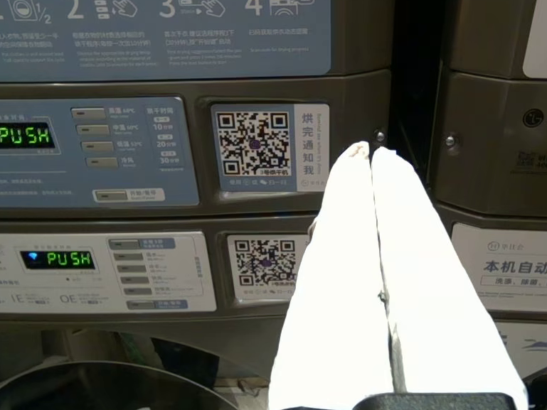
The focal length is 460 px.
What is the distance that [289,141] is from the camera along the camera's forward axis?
41.3 centimetres

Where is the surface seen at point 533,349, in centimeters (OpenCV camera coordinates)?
(29.5, 16.4, 49.9)

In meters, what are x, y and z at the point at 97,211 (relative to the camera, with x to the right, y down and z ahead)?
(-0.164, 0.006, 0.459)

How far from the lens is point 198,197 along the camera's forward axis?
443 millimetres

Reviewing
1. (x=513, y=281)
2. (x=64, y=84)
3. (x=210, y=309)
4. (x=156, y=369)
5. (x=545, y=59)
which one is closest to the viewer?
(x=545, y=59)

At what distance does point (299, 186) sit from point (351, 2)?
166mm

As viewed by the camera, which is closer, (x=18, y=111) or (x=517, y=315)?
(x=18, y=111)

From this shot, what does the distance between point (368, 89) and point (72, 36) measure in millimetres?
237

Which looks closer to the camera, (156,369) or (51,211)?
(51,211)

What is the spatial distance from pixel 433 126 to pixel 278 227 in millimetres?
178

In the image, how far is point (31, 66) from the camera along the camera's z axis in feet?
1.27

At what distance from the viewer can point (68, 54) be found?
0.38 meters

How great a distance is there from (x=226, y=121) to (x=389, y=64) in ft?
0.49

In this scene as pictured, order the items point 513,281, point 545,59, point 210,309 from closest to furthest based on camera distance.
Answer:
point 545,59
point 513,281
point 210,309

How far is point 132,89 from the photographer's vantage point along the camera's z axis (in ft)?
1.28

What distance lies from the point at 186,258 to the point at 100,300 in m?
0.11

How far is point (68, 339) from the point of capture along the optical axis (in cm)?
58.8

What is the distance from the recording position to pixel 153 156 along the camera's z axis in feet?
1.38

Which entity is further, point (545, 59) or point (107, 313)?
point (107, 313)

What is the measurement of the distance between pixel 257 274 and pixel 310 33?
0.829 feet

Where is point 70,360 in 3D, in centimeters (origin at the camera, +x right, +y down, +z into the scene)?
(-25.0, 19.3, 61.4)

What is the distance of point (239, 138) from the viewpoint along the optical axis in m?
0.41

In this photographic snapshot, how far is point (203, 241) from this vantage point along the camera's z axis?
0.47m
